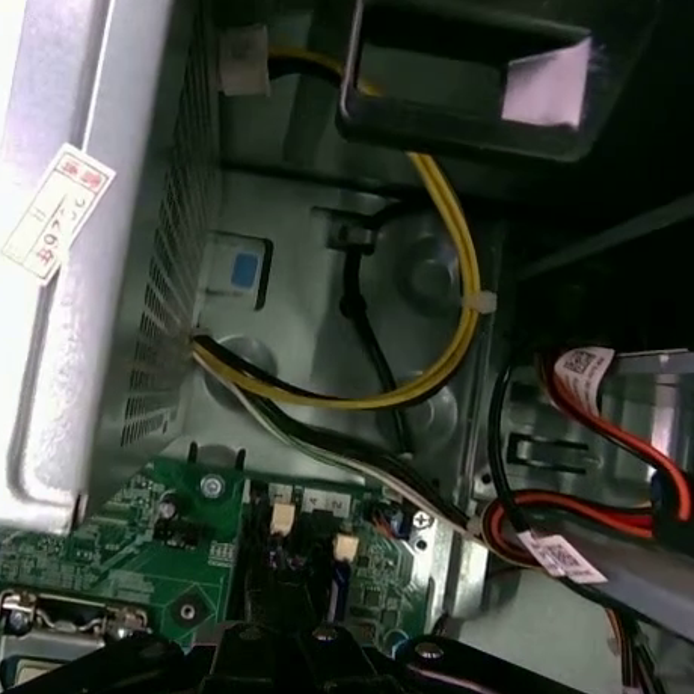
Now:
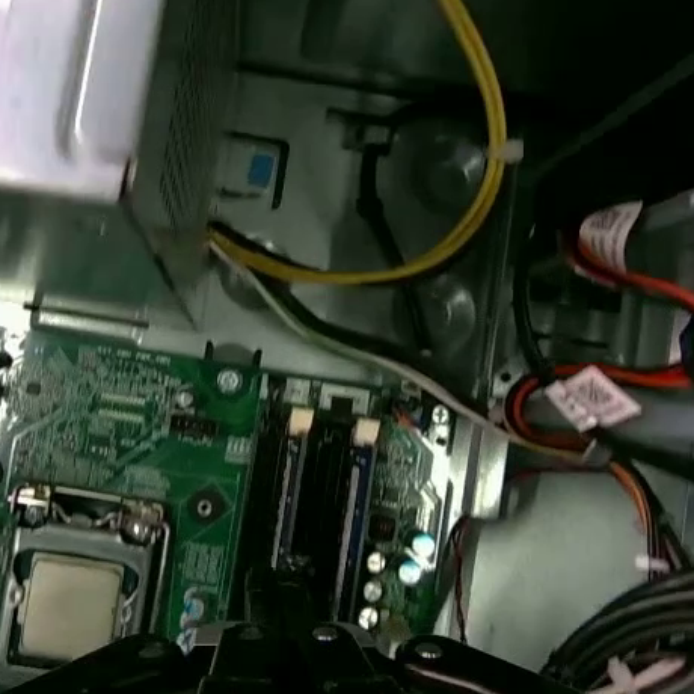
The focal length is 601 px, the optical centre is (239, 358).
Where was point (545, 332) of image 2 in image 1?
[526, 433]
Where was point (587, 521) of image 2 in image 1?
[568, 616]
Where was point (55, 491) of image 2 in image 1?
[40, 596]
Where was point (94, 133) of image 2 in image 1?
[43, 479]
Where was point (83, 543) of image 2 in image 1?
[68, 650]
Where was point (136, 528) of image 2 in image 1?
[120, 633]
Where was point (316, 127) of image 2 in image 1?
[300, 224]
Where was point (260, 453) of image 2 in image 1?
[241, 560]
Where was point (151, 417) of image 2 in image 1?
[135, 521]
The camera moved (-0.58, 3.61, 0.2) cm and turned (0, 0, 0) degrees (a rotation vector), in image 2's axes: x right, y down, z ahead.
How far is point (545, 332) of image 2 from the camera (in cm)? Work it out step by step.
In image 1: (526, 433)
Lens distortion: small
With the camera's turn undone = (526, 433) rotated by (0, 0, 0) degrees = (526, 433)
Disparity in y = 433 - 332 = 101 px
Pixels from centre = 433 - 358 = 75 px
Depth = (focal length * move down - pixels from centre * move ahead) / disparity = (601 * 3.61 - 75 * 0.2) / 101 = (2169.61 - 15) / 101 = 2154.61 / 101 = 21.3 cm
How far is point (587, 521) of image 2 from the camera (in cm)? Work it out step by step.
In image 1: (568, 616)
Lens distortion: small
With the camera's turn undone = (568, 616) rotated by (0, 0, 0) degrees = (568, 616)
Disparity in y = 616 - 521 = 95 px
Pixels from centre = 616 - 358 = 258 px
Depth = (focal length * move down - pixels from centre * move ahead) / disparity = (601 * 3.61 - 258 * 0.2) / 95 = (2169.61 - 51.6) / 95 = 2118.01 / 95 = 22.3 cm
